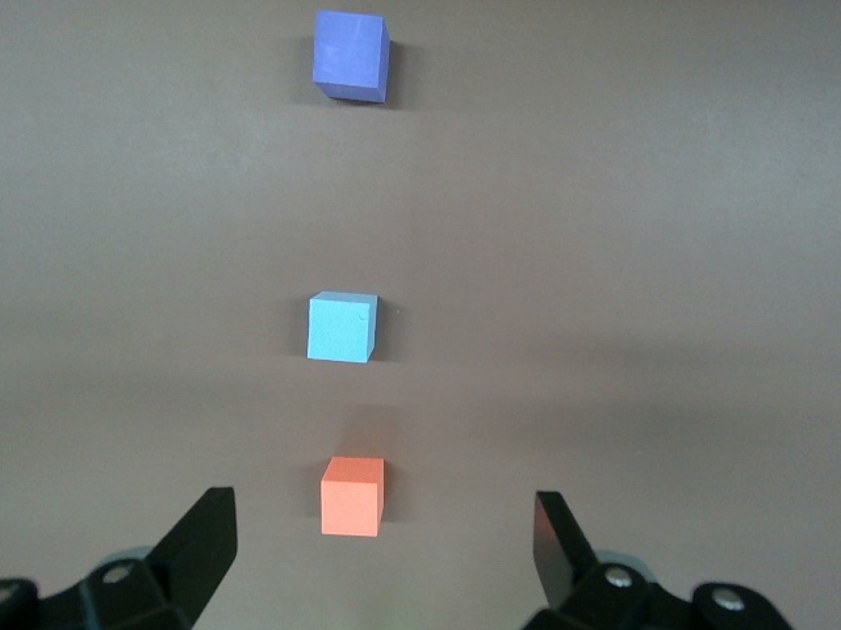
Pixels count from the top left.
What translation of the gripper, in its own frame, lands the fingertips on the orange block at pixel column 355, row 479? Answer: Left: 5.9 centimetres, down: 15.9 centimetres, forward: 36.7 centimetres
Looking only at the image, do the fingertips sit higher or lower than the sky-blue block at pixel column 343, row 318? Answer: Lower
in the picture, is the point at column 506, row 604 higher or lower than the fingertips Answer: Lower
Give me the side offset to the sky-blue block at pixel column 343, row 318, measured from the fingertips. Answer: Left: 6.3 centimetres
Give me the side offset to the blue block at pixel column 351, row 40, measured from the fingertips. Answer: Left: 5.0 centimetres
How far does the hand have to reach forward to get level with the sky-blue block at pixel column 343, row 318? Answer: 33.1 centimetres
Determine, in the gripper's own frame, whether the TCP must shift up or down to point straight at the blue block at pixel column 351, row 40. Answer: Up
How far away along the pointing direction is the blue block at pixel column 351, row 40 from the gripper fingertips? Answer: 31.6 centimetres
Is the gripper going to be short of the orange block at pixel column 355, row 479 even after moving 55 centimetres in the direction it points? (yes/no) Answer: No
